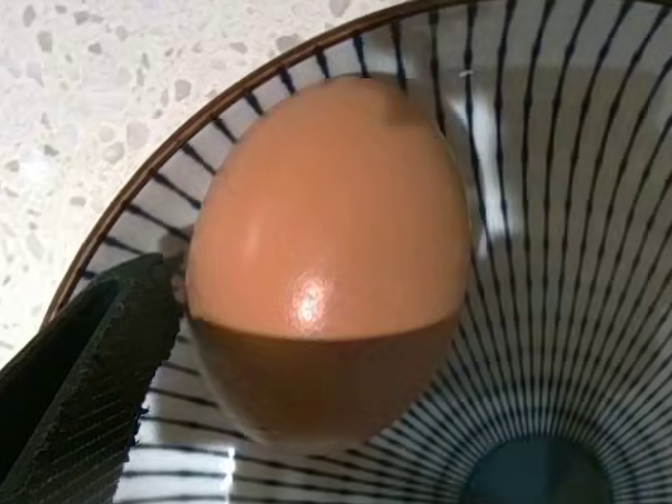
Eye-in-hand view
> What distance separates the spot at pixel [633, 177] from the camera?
about 15.4 cm
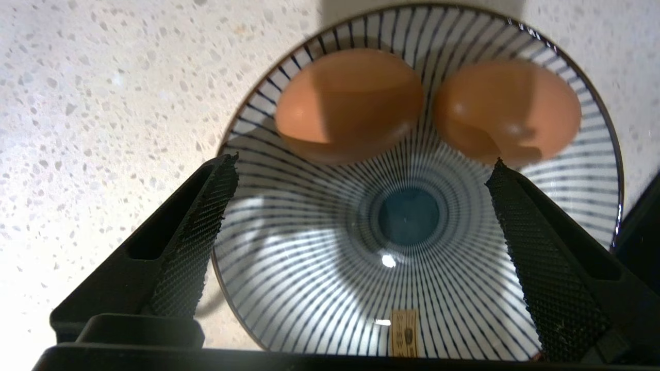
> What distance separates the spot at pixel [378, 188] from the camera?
about 16.8 cm
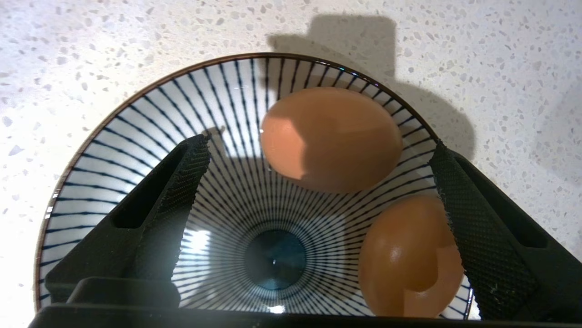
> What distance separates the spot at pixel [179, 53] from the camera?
about 14.3 cm
